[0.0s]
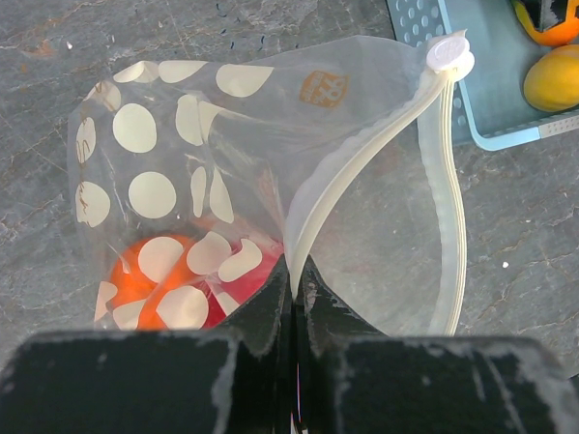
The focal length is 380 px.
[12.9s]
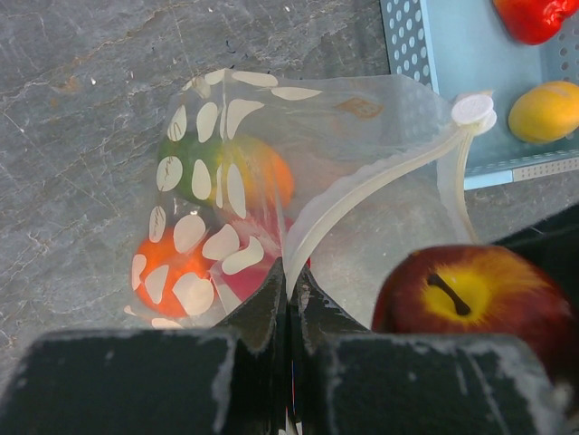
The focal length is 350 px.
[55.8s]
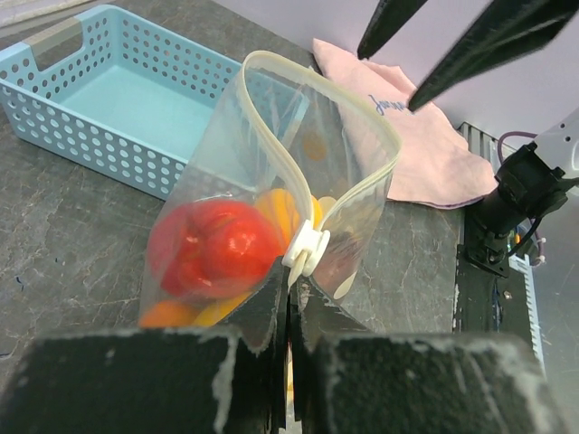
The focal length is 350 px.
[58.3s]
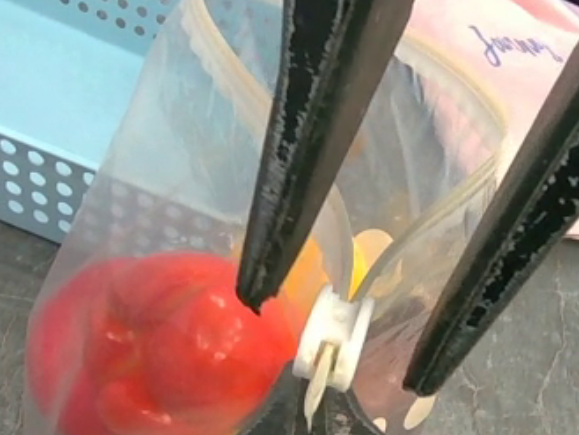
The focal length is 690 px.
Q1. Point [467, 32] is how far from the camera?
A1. 66.4 cm

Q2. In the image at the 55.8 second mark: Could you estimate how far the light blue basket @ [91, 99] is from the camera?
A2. 45.6 cm

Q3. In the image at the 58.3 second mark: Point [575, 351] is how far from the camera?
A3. 45.3 cm

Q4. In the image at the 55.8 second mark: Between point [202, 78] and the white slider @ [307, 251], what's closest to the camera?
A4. the white slider @ [307, 251]

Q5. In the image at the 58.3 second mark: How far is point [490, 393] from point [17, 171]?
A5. 29.8 cm

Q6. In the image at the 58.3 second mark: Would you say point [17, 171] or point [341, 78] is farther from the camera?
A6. point [17, 171]

